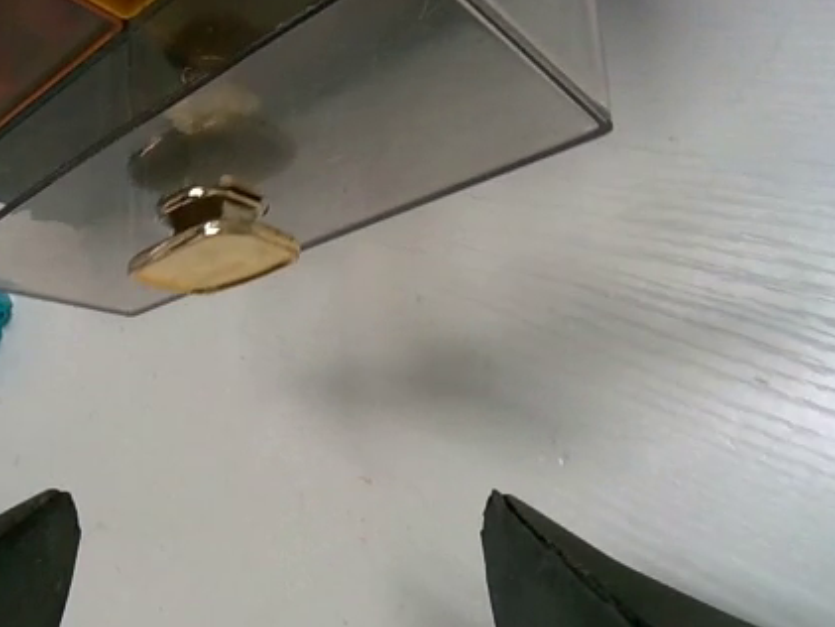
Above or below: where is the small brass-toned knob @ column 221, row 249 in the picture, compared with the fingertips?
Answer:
Above.
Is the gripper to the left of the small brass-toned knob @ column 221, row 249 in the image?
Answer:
No.
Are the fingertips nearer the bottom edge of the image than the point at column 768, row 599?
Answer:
No.
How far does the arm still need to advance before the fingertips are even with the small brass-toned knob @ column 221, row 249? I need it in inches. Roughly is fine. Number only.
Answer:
2
